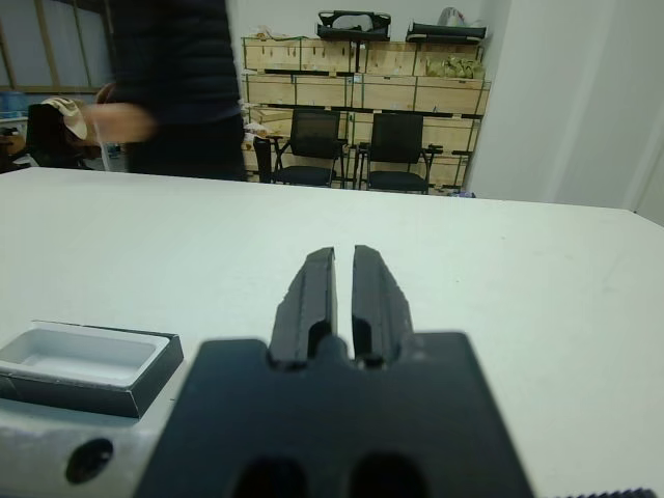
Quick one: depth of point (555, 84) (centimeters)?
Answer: Somewhere near 202.1 centimeters.
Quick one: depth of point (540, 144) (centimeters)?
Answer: Somewhere near 220.6 centimeters.
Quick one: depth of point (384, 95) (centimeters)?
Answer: Somewhere near 243.9 centimeters.
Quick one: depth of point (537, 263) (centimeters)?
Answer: Somewhere near 38.5 centimeters.
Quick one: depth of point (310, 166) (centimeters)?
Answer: Somewhere near 250.7 centimeters.
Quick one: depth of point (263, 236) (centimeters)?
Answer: Somewhere near 41.6 centimeters.
